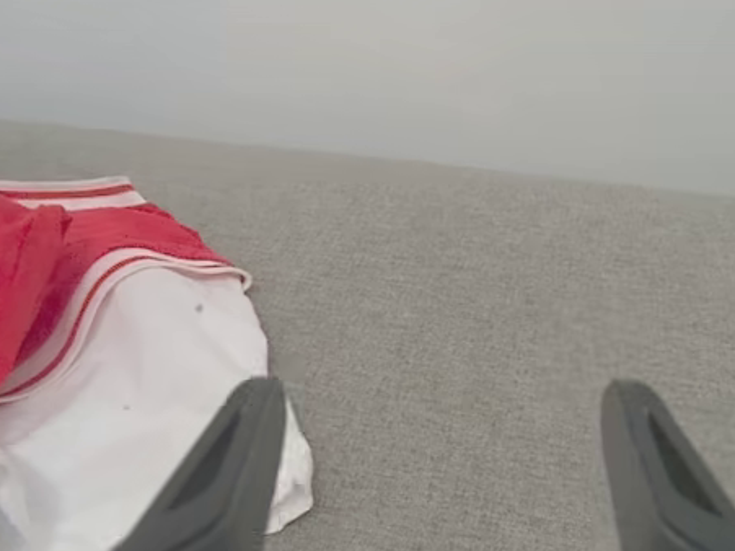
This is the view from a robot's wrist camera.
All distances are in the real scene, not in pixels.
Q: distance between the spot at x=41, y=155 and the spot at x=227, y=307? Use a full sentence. Going straight from the spot at x=41, y=155 to the spot at x=227, y=307 covers 0.231 meters.
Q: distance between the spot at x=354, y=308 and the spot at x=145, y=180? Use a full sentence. Going straight from the spot at x=354, y=308 to the spot at x=145, y=180 covers 0.166 meters.
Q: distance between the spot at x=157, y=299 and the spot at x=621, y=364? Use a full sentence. Going straight from the spot at x=157, y=299 to the spot at x=621, y=364 covers 0.169 meters.
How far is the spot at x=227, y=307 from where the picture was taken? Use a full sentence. The photo places the spot at x=227, y=307 at a depth of 0.292 meters.
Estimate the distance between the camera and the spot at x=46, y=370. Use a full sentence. The estimated depth of the spot at x=46, y=370 from the camera is 0.292 meters.
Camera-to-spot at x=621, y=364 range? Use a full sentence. From where the picture was taken, the spot at x=621, y=364 is about 0.290 meters away.
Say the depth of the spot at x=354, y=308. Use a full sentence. The photo places the spot at x=354, y=308 at a depth of 0.323 meters.
